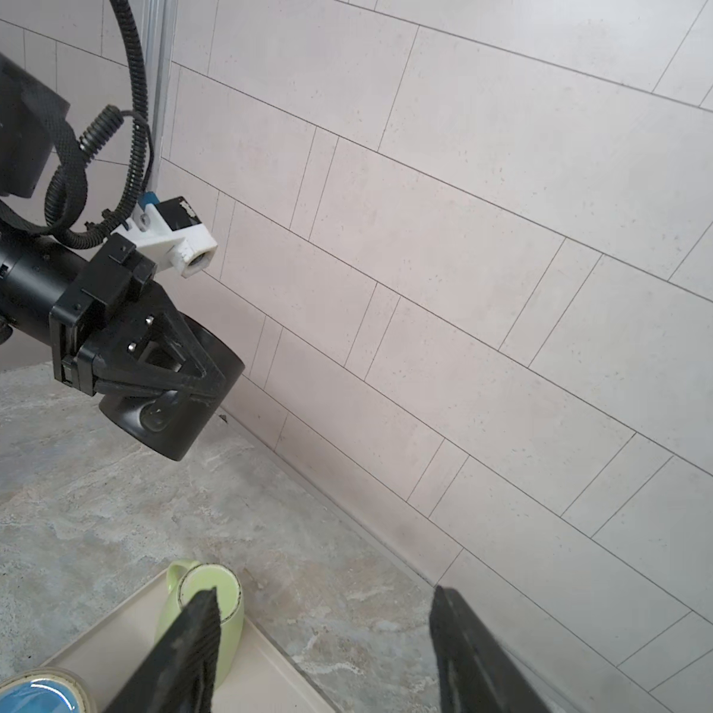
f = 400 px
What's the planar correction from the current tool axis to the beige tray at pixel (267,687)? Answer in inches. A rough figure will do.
left by 3 and down by 15
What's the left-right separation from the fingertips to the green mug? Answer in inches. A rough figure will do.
left by 5
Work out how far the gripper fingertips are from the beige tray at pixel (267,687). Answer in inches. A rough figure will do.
16
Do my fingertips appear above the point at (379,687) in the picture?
yes
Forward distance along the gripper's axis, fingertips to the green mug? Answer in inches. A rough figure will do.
8
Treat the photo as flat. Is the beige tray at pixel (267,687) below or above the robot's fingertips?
below
